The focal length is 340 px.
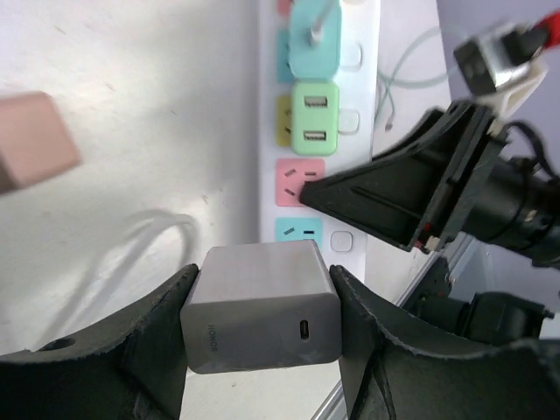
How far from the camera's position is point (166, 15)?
224mm

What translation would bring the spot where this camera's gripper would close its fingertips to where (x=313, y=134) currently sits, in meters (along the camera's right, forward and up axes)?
(0.024, 0.040, 0.068)

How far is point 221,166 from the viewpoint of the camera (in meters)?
0.262

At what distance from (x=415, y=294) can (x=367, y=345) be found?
1.453 feet

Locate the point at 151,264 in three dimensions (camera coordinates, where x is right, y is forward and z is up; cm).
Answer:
(-9.1, 23.0, -3.5)

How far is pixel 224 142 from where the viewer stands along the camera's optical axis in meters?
0.262

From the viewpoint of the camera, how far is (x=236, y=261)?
0.473 feet

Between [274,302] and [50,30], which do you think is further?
[50,30]

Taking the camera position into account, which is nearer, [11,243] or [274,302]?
[274,302]

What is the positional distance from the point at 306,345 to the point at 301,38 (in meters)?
0.150

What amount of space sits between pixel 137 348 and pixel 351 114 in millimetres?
177

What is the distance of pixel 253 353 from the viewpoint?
0.384 ft

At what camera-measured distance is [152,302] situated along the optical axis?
9.9 centimetres

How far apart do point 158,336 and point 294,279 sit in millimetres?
51

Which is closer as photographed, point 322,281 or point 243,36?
point 322,281

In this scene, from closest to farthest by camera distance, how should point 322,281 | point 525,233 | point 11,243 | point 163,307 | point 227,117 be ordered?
point 163,307, point 322,281, point 11,243, point 525,233, point 227,117

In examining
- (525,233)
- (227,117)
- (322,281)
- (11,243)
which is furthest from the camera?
(227,117)

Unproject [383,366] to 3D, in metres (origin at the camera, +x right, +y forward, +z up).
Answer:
(0.020, 0.070, -0.032)

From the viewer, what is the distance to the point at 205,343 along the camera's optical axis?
11.5cm

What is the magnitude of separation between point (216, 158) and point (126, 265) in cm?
9.8

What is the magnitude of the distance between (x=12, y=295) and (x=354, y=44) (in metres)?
0.237

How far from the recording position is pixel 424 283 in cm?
50.1

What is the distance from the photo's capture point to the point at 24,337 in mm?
185

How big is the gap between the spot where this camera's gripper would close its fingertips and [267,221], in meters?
0.081

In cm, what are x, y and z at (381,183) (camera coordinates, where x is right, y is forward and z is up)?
(5.9, 21.1, 1.8)

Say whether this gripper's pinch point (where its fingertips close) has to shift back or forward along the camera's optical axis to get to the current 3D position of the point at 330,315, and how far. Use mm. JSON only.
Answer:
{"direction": "back", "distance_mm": 33}

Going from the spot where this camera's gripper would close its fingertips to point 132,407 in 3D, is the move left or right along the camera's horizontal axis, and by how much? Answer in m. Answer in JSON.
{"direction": "left", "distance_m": 0.026}
